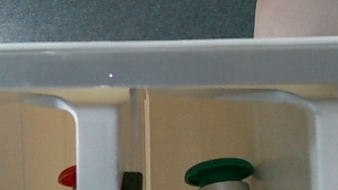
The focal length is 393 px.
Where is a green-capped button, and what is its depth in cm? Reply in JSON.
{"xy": [218, 172], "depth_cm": 20.7}
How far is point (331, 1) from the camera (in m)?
0.316
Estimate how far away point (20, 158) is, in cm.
19.8
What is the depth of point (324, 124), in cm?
11.1
